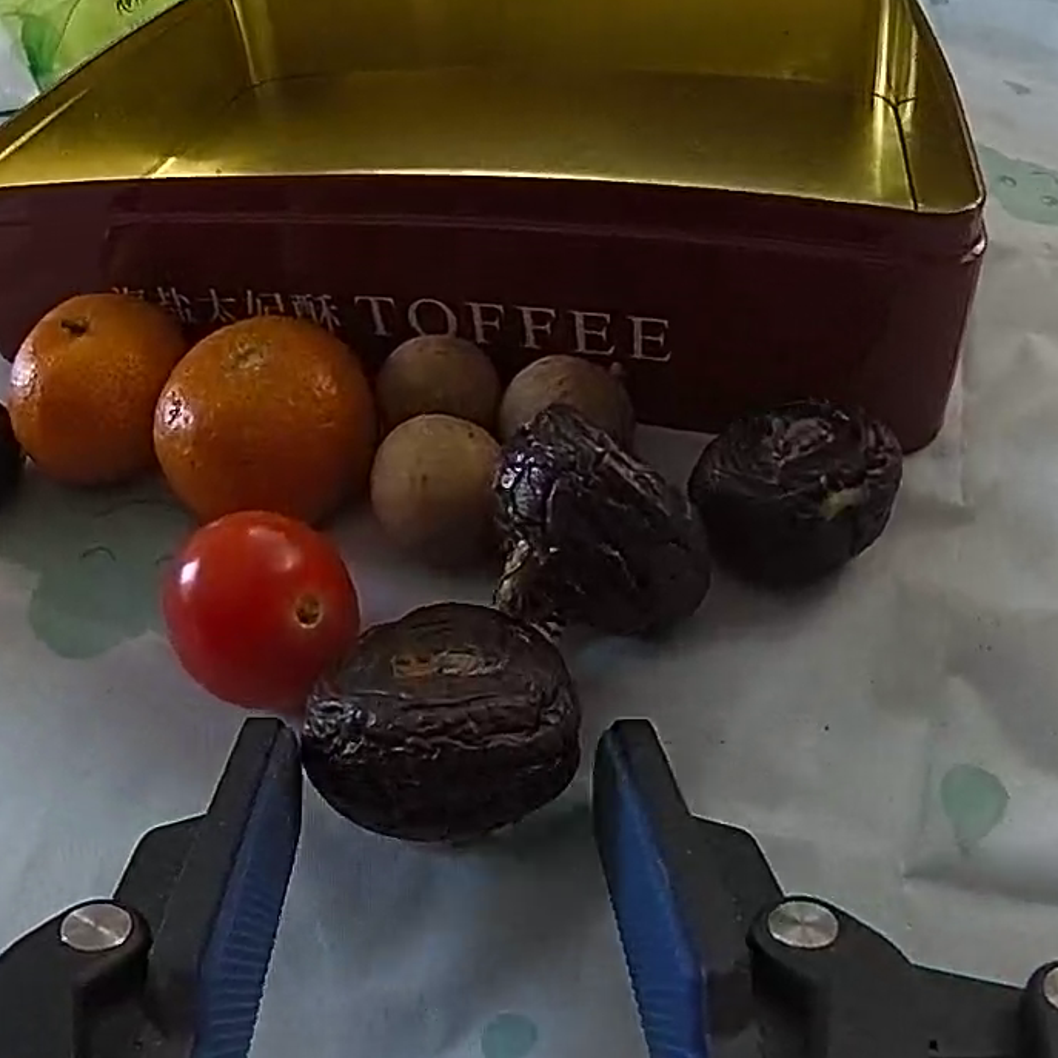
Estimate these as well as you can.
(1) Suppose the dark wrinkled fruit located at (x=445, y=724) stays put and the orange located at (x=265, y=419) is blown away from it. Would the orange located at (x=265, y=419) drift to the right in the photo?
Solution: no
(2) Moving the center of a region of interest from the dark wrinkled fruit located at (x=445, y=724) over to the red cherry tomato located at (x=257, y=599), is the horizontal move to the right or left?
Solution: left
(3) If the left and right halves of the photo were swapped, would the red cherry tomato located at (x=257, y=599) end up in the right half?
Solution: yes
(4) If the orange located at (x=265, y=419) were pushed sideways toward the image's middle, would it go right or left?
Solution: right
